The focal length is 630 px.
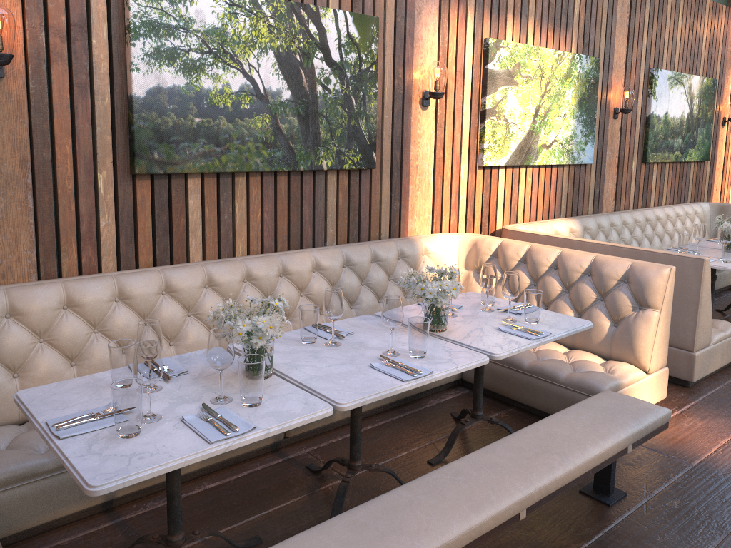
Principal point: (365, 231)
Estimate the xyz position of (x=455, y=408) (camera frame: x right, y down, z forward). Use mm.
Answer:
(528, 1036, 3694)

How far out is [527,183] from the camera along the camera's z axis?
5.54m

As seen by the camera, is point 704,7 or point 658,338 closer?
point 658,338

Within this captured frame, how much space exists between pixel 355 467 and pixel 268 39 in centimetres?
237

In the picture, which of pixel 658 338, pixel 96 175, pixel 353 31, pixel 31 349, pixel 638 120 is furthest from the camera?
pixel 638 120

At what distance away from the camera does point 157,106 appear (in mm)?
3263

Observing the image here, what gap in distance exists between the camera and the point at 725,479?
2.97m

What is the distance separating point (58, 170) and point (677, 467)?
3.33 metres

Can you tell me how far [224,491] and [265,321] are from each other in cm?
104

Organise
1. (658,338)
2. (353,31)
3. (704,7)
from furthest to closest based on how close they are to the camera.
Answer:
(704,7) > (353,31) > (658,338)

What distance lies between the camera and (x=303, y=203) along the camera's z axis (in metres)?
4.01

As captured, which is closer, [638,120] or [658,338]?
[658,338]

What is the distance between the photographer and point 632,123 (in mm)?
6591

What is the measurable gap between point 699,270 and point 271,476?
2.87 m

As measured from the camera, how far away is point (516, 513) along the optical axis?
2.10 m

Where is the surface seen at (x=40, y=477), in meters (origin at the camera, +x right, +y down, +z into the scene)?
(-1.25, 0.95, 2.43)

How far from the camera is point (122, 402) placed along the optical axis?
1.82m

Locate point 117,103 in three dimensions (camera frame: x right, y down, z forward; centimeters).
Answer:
(-125, -65, 319)

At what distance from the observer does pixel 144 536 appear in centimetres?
227

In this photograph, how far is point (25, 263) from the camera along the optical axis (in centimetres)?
302

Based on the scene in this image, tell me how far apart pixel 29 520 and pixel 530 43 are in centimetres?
478

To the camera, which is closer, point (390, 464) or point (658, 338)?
point (390, 464)

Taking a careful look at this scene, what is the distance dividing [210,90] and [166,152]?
16.6 inches
